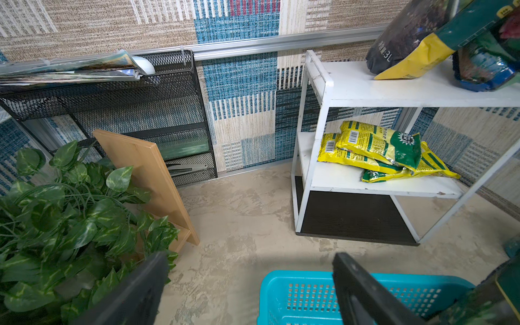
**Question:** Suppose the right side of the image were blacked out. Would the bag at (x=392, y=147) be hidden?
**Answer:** Yes.

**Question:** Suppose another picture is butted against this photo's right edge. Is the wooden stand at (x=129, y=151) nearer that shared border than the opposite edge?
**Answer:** No.

